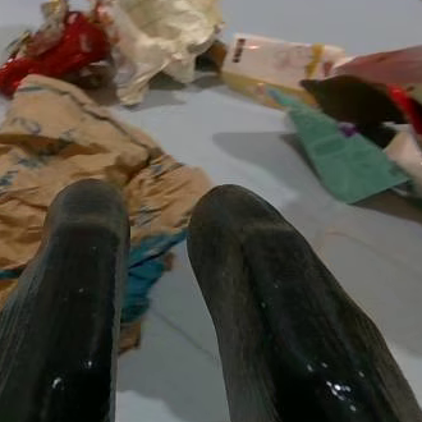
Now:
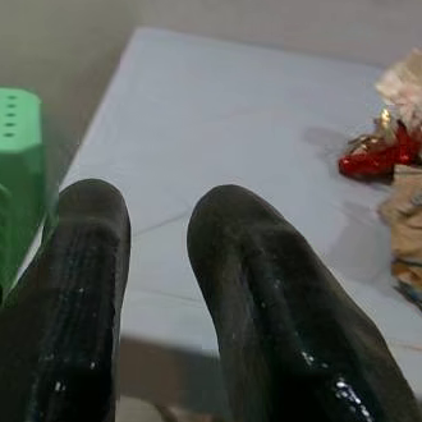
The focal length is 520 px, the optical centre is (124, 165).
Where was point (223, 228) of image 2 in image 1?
on the gripper
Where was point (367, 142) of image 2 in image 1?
[28, 41]
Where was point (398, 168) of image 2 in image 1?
[26, 83]
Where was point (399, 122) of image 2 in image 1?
[73, 5]
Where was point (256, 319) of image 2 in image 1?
on the gripper
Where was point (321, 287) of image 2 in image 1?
on the gripper
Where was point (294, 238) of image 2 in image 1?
on the gripper
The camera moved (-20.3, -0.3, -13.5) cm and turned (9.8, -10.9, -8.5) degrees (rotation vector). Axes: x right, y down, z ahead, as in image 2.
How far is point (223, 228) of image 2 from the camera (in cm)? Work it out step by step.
Same point in image 1: it moves with the camera, so can't triangulate
Estimated depth ≈ 8.4 cm
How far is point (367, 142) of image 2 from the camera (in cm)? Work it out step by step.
Same point in image 1: (28, 41)
Lens distortion: small
With the camera's turn undone = (28, 41) rotated by (-9.8, 10.9, 8.5) degrees = (141, 128)
Parallax in x = 141 - 367 = -226 px
Pixels from centre = 141 - 124 = 17 px
Depth = (focal length * move right - pixels from centre * move ahead) / parallax = (520 * (-20.3) - 17 * (-13.5)) / (-226) = (-10556 - (-229.5)) / (-226) = -10326.5 / (-226) = 45.7 cm
